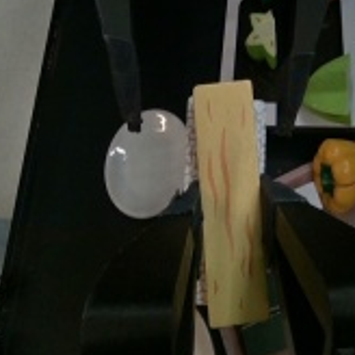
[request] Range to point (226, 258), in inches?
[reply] Maybe 4.9 in.
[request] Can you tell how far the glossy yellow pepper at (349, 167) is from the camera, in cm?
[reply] Maybe 27.2 cm.
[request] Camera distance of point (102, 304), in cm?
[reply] I'd estimate 7.7 cm.
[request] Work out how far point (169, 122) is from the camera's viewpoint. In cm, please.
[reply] Roughly 37.7 cm.
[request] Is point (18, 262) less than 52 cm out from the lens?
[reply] yes
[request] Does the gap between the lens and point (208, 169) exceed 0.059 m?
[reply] yes
